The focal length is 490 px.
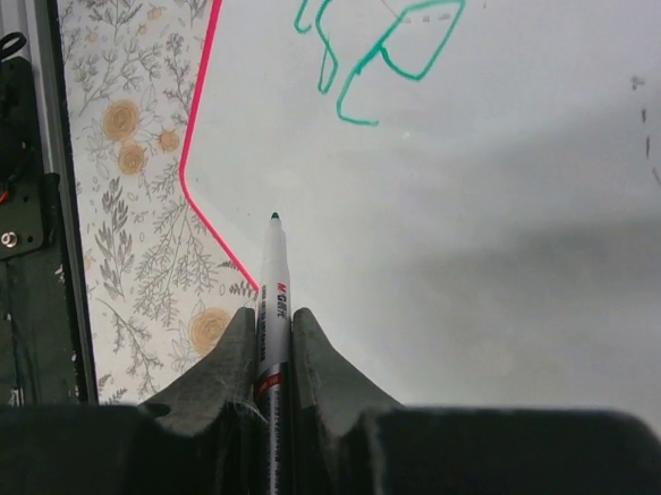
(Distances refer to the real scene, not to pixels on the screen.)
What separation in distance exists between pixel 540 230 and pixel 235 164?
0.194 meters

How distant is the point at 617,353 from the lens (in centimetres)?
19.5

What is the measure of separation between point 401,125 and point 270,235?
86 mm

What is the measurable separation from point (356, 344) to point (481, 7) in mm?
199

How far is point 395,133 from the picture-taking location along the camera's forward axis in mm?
223

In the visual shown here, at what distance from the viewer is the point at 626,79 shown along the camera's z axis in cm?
15.9

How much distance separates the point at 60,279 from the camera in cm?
42.2

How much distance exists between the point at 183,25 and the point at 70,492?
1.583ft

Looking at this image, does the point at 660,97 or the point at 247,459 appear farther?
the point at 660,97

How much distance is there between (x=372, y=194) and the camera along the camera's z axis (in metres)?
0.248

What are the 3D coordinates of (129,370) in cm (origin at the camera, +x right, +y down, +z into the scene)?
(-17.1, 10.6, 40.0)

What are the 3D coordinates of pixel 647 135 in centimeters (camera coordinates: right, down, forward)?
(9.6, -3.4, 16.1)

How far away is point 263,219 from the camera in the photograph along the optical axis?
0.325m

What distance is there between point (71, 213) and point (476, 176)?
379mm

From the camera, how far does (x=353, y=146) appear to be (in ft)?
0.797

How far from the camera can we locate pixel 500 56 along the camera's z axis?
0.591ft

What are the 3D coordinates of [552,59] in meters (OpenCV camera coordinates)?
(0.072, -0.062, 0.170)

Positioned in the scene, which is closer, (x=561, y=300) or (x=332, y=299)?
(x=561, y=300)

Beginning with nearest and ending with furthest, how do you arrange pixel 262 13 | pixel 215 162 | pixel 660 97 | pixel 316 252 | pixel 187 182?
pixel 660 97, pixel 262 13, pixel 316 252, pixel 215 162, pixel 187 182

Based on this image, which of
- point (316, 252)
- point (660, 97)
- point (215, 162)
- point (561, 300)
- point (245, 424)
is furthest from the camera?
point (215, 162)

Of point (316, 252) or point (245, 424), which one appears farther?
point (316, 252)

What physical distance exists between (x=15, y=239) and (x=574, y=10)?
18.07 inches

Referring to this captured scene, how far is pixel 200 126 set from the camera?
32.8cm
